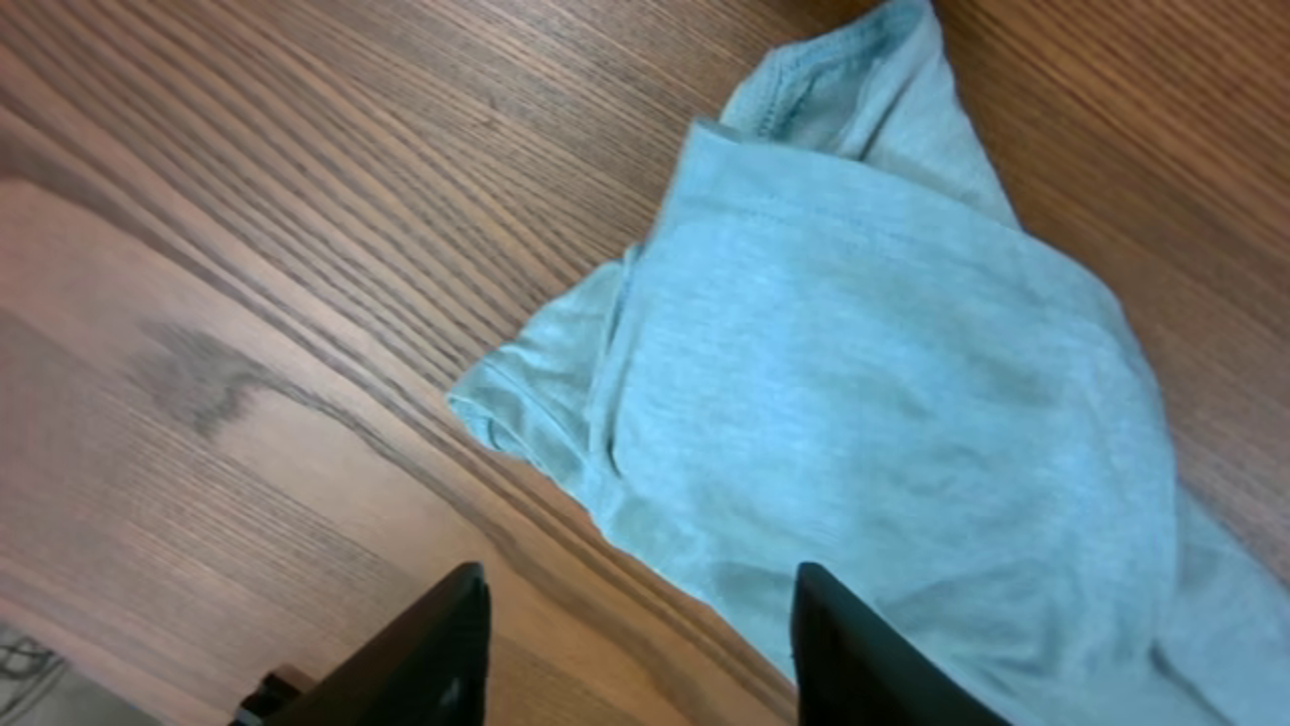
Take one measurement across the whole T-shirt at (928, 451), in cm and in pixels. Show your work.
Actual span ≈ 16.3 cm
Edge pixels: (699, 597), (1126, 326)
Apparent span = √((1126 − 699)² + (597 − 326)²) = 506 px
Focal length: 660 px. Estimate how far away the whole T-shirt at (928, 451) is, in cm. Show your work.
Distance = focal length × actual span ÷ apparent span = 660 × 16.3 ÷ 506 = 21.3 cm
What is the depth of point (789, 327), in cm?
19.9
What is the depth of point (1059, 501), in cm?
19.8
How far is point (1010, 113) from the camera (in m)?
0.195
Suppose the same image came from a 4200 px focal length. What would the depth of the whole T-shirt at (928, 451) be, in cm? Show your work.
Distance = focal length × actual span ÷ apparent span = 4200 × 16.3 ÷ 506 = 135.3 cm
